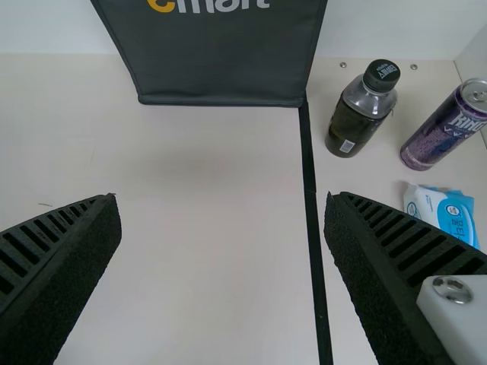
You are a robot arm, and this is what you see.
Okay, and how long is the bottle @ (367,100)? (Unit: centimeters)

16.6

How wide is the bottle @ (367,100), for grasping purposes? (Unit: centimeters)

6.8

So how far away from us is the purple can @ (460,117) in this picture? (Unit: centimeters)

37.8

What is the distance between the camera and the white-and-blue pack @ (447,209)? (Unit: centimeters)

42.3

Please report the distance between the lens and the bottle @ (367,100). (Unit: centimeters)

39.3

